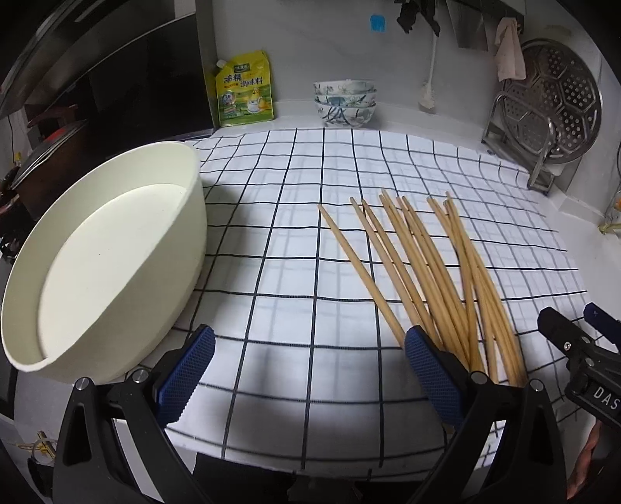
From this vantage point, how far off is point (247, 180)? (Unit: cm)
28.9
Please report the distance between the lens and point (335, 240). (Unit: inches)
8.6
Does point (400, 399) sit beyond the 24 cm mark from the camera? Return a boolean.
False
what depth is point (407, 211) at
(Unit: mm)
243
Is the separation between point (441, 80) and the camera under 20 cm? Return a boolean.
False
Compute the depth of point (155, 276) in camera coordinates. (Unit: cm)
11.6
